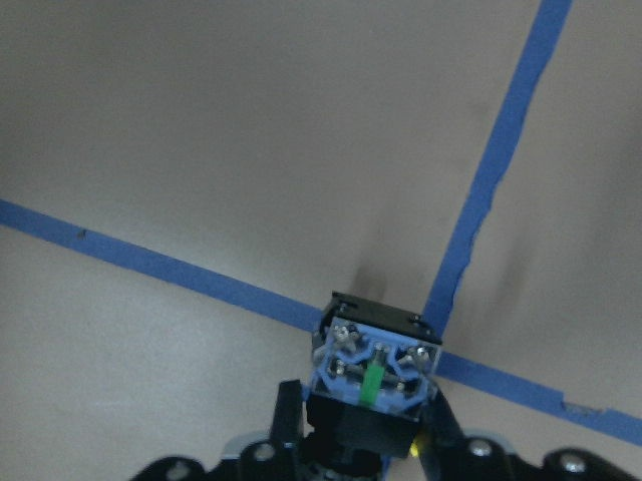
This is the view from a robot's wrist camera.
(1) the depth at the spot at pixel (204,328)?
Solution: Close to 184 millimetres.
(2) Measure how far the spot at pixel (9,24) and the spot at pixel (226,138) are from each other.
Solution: roughly 97 millimetres
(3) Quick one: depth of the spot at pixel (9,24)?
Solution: Depth: 179 millimetres.
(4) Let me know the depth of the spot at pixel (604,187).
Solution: Roughly 162 millimetres.
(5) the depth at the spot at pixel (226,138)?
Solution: The spot at pixel (226,138) sits about 175 millimetres away.
